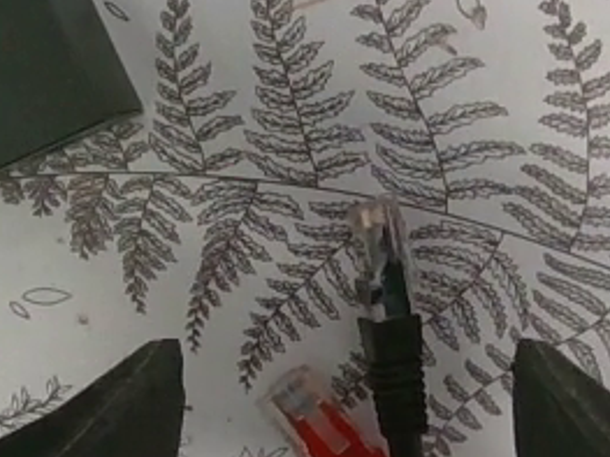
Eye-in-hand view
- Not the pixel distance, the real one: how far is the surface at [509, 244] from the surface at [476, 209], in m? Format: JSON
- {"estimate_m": 0.009}
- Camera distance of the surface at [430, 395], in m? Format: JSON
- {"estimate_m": 0.178}
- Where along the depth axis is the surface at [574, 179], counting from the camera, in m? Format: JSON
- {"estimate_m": 0.168}
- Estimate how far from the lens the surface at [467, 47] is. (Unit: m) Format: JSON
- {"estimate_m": 0.166}
